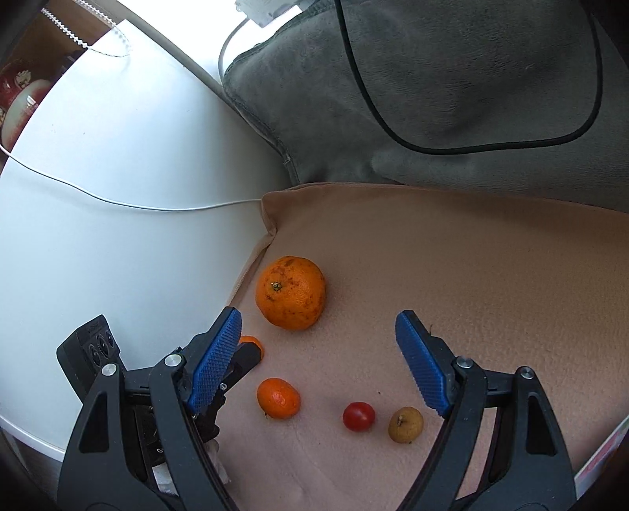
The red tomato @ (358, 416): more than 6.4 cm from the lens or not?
Yes
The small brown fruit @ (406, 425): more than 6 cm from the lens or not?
Yes
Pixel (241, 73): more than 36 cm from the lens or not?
No
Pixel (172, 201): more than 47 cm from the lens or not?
No
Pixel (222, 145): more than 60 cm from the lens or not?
No
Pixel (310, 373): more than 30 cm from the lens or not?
No
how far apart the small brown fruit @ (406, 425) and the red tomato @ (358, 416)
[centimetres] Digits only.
3.8
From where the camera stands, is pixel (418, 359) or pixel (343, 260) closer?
pixel (418, 359)
